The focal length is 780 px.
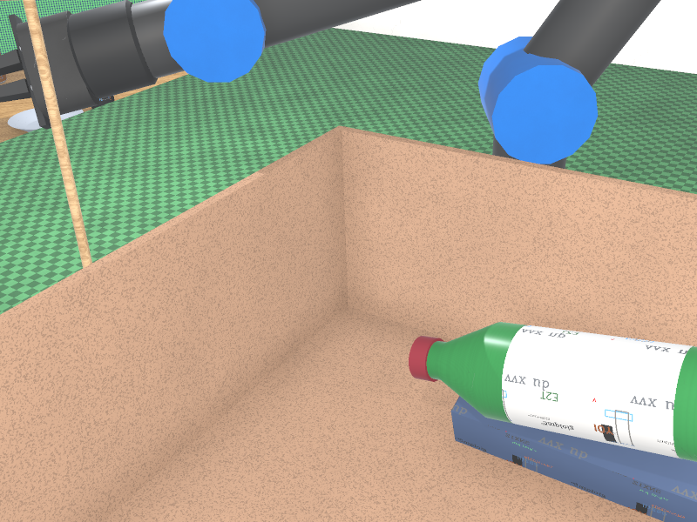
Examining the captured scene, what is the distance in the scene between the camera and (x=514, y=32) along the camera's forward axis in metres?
1.44

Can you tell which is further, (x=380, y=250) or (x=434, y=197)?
(x=380, y=250)

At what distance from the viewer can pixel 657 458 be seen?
0.48 m

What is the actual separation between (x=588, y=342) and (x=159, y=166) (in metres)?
0.70

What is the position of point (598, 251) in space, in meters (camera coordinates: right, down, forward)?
(0.175, -0.006, 0.549)

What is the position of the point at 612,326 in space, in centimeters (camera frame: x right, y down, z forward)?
(19.2, 4.8, 56.9)

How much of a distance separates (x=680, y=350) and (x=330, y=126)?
0.77 meters

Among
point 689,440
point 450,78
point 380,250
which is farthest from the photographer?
point 450,78

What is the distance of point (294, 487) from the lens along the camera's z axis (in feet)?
1.70

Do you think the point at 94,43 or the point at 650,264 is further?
the point at 94,43

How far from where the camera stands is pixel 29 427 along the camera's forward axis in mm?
426

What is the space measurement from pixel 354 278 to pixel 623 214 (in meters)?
0.25

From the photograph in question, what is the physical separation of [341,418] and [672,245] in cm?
25.9

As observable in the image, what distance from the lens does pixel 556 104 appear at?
24.29 inches

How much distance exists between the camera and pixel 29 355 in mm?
414

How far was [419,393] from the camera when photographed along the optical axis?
0.60 m

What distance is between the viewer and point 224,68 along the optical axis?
2.155ft
